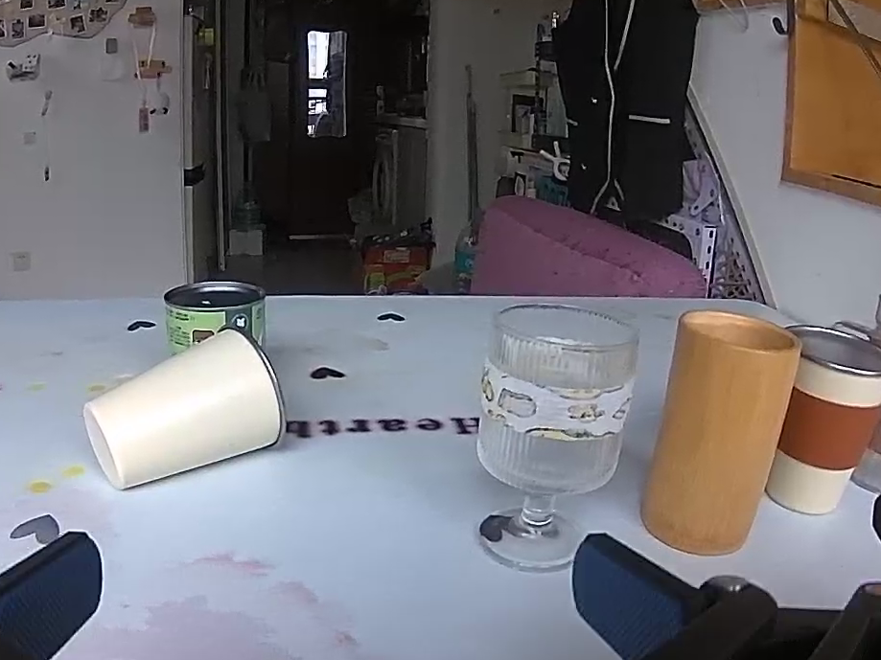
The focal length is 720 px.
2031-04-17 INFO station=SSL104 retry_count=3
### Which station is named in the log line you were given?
The station is SSL104.

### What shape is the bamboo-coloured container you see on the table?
It is a tall cylinder with an open top.

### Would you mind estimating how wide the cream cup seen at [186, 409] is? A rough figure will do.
7 centimeters

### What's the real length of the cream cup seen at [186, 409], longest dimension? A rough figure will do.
12 centimeters

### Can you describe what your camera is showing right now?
Several drinking vessels and a small green tin sit on a pale tabletop in front of the gripper, with a pink seat back, hanging dark clothing and a dim doorway behind.

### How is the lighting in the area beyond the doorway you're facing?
It is quite dark there, apart from a bright window pane at the back.

